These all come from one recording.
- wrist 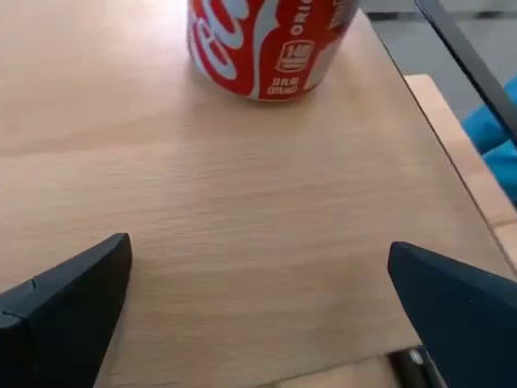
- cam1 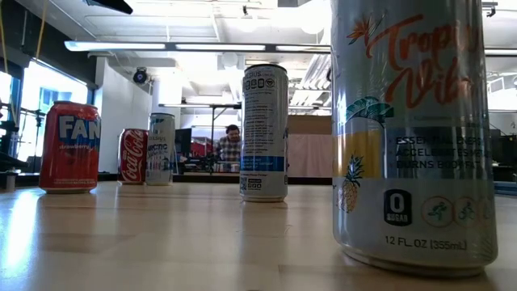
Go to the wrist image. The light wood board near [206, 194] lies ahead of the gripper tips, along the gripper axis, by 2.0 centimetres.
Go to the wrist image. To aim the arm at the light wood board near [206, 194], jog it 2.1 centimetres left and 1.2 centimetres up.
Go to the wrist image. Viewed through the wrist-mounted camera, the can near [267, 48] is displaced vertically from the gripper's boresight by 6.0 centimetres up.
